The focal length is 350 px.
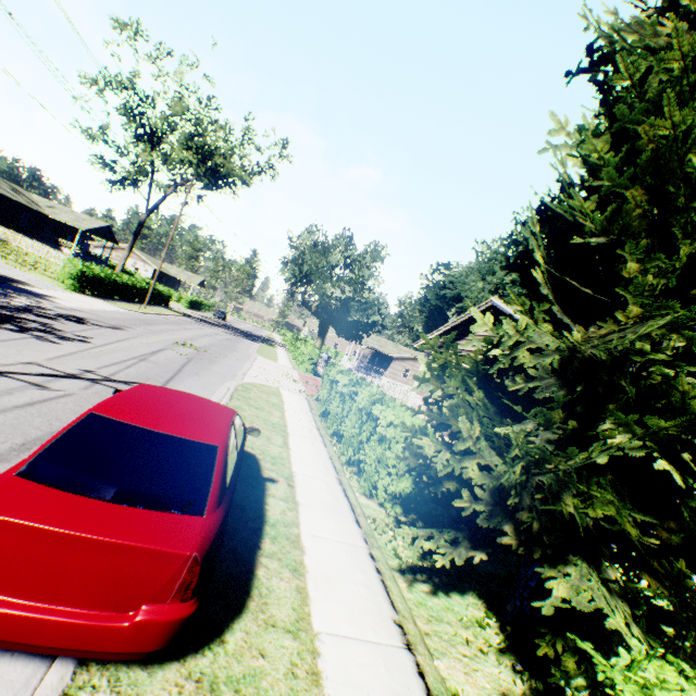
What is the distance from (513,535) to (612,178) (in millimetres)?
4304

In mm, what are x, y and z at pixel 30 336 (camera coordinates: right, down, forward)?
(-9465, -341, 10391)

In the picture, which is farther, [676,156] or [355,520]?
[355,520]

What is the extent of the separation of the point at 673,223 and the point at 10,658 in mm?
7434

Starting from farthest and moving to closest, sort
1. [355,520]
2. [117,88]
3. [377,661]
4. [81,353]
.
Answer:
[117,88] → [81,353] → [355,520] → [377,661]

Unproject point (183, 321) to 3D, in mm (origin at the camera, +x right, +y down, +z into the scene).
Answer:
(-15579, -2519, 32906)

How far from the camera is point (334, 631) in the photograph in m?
3.74

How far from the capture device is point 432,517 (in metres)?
8.13

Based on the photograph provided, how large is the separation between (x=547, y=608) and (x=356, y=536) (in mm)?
3197

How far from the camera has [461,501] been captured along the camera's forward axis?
157 inches

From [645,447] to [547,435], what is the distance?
3.49 feet

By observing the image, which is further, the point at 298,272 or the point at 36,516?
the point at 298,272

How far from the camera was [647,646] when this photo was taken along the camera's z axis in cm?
345

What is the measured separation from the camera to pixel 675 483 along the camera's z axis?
3.42 meters

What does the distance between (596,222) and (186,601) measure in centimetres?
596

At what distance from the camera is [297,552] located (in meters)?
4.80

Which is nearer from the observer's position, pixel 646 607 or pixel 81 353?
pixel 646 607

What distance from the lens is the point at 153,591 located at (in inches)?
100.0

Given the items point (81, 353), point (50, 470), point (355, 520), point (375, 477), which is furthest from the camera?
point (81, 353)

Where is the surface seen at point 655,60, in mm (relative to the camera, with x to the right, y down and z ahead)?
(3562, -3335, 4035)

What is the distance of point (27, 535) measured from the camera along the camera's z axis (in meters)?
2.33

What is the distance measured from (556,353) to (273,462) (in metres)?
5.84

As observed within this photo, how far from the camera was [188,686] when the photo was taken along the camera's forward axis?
2.69 m
